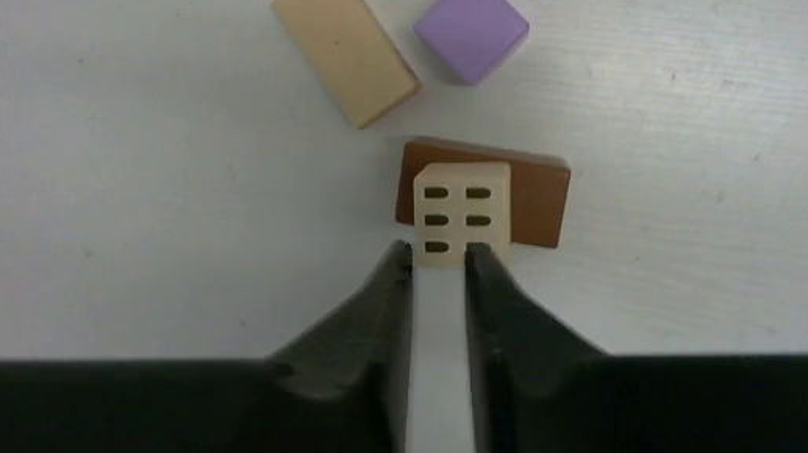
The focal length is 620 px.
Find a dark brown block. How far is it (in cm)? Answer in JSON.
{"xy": [541, 177], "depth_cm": 21.4}
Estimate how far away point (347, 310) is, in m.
0.101
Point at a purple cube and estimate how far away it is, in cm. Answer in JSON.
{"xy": [472, 25], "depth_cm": 21.1}
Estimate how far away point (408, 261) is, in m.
0.132
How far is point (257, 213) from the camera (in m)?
0.258
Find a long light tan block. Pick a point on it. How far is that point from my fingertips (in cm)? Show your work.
Where the fingertips would meet: pixel (438, 255), depth: about 14.9 cm
Long light tan block: pixel (325, 14), depth: about 23.1 cm
Ahead = object depth - fingertip depth = 23.1 - 14.9 = 8.2 cm
Right of the fingertips: about -4.3 cm
Down from the fingertips: about -7.7 cm
Distance = sqrt(ahead^2 + right^2 + down^2) = sqrt(8.2^2 + (-4.3)^2 + (-7.7)^2) = 12.0 cm
